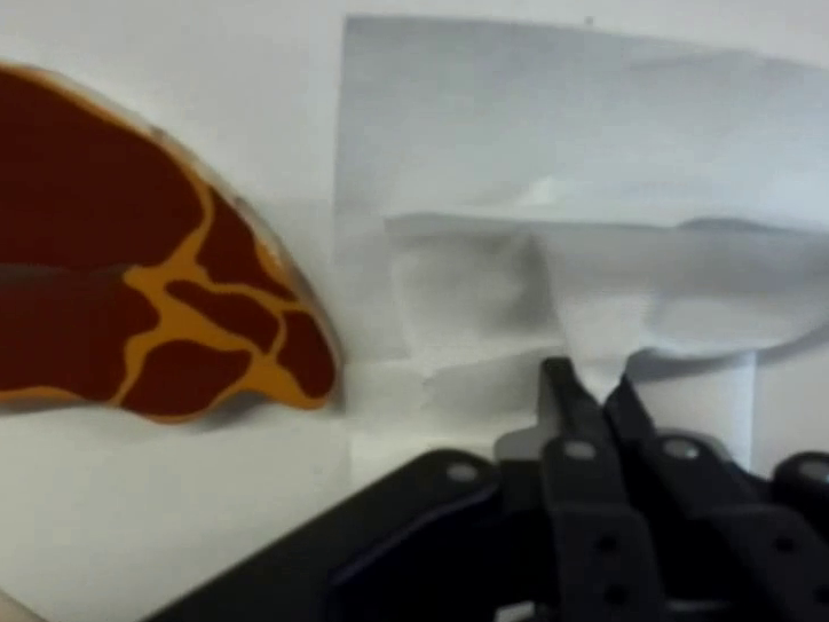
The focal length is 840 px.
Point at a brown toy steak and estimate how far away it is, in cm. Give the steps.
Position in the image: (42, 227)
Edges: (99, 404), (121, 115)
Apparent size = √((121 − 99)² + (404 − 115)²) = 290 px
Actual size ≈ 5.5 cm
Distance from the camera = focal length × actual size ÷ apparent size = 840 × 5.5 ÷ 290 = 15.9 cm
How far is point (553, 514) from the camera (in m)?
0.10
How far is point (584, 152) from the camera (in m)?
0.16
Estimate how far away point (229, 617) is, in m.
0.09
